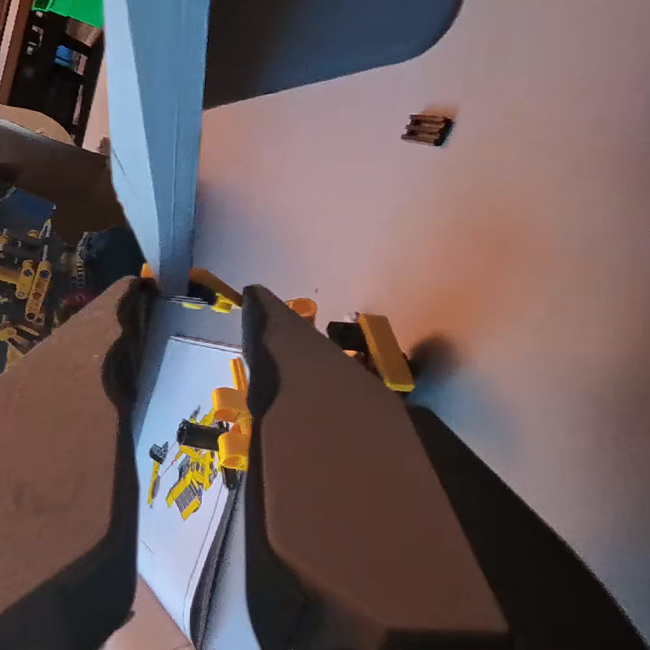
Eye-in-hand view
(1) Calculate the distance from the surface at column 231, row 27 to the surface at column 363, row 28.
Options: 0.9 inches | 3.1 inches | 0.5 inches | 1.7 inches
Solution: 0.9 inches
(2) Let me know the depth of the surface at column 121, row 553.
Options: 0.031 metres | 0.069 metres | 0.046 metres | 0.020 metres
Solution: 0.069 metres
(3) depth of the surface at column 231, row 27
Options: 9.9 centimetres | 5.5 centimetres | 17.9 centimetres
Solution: 9.9 centimetres
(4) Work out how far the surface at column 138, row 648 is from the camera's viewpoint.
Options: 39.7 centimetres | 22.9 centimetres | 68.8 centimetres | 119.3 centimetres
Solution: 22.9 centimetres
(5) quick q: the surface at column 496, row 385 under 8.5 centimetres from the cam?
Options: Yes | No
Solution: No
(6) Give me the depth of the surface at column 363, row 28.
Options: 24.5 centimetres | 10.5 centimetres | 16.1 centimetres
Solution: 10.5 centimetres
